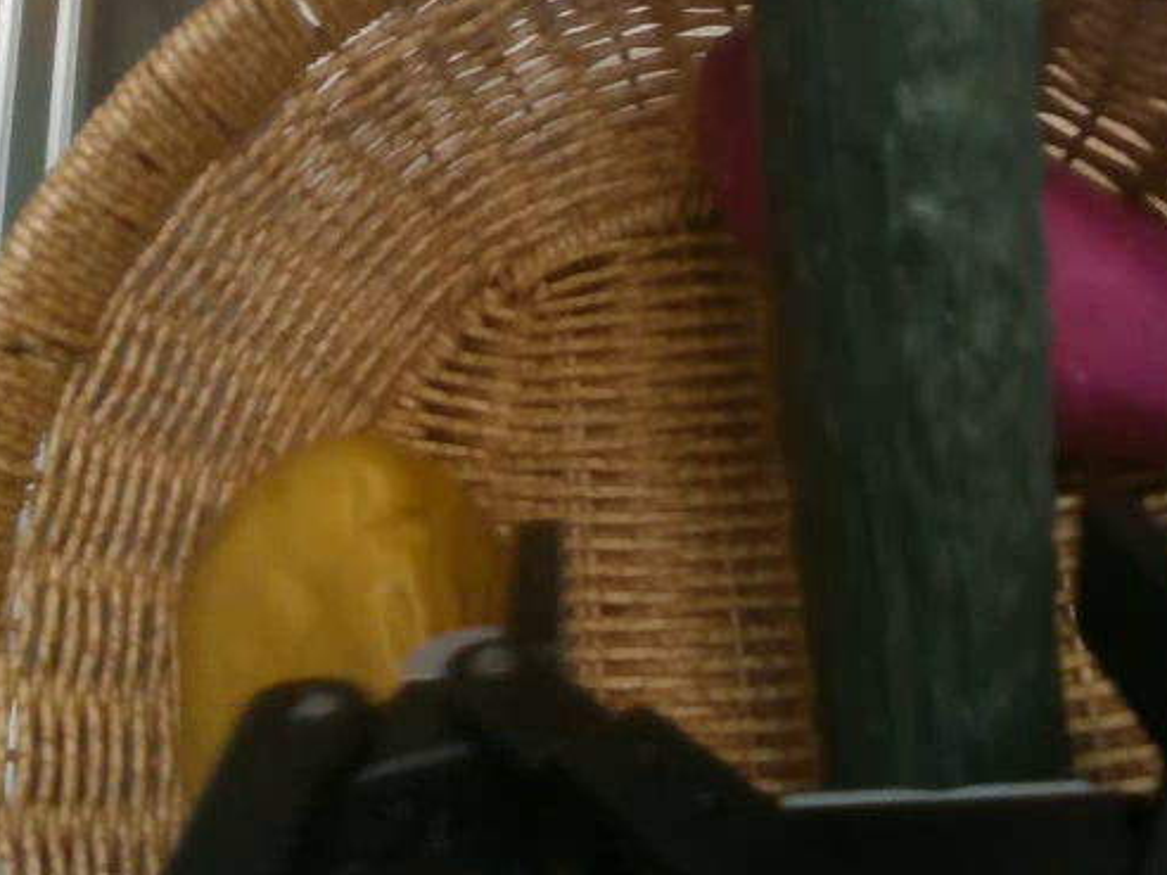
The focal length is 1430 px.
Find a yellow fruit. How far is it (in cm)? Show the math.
Position in the image: (333, 577)
Opposite edges: (177, 663), (472, 499)
Apparent size = √((472 - 177)² + (663 - 499)²) = 338 px
True size ≈ 5.7 cm
Depth = focal length × true size / apparent size = 1430 × 5.7 / 338 = 24.1 cm
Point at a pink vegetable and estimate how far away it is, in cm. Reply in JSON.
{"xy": [1165, 337], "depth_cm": 21.6}
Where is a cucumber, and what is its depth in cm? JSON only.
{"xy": [902, 233], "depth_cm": 17.9}
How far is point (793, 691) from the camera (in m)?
0.254
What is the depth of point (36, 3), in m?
0.487
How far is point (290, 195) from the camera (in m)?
0.271
